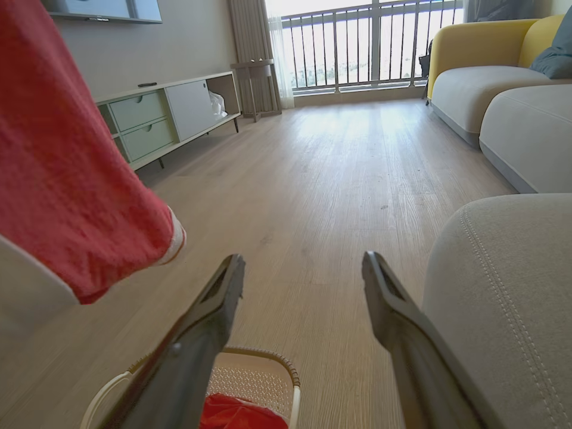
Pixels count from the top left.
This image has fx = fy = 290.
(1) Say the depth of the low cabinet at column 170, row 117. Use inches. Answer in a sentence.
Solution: The range from the camera to the low cabinet at column 170, row 117 is 69.6 inches.
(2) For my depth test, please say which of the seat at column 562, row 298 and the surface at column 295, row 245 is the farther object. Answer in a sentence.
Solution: Of the seat at column 562, row 298 and the surface at column 295, row 245, the one with the larger depth is the surface at column 295, row 245.
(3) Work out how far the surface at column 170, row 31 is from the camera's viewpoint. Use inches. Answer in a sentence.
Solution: The distance from the camera to the surface at column 170, row 31 is 89.9 inches.
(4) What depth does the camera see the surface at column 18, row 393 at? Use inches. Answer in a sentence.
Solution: Relative to the camera, the surface at column 18, row 393 sits at a depth of 26.8 inches.
